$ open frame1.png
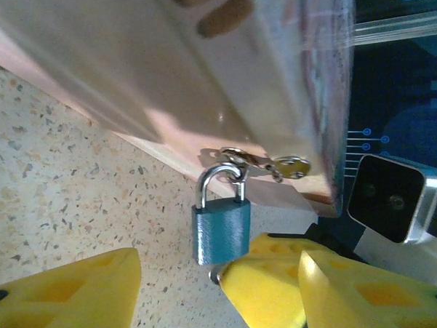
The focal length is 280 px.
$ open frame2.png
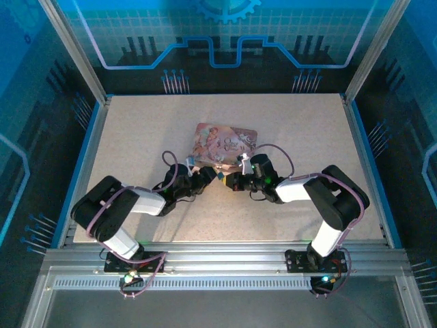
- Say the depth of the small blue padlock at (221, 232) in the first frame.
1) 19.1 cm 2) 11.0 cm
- 2)
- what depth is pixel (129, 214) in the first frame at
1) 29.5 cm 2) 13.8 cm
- 2)
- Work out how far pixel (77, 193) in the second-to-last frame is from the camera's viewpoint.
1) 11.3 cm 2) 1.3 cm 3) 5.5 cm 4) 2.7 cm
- 1)
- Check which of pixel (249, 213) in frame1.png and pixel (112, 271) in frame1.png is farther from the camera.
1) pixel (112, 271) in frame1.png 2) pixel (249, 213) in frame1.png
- 2)
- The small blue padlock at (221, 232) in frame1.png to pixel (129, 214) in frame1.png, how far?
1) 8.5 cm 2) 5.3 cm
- 2)
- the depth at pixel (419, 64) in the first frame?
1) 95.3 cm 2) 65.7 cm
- 2)
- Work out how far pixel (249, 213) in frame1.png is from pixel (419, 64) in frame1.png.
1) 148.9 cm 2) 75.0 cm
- 2)
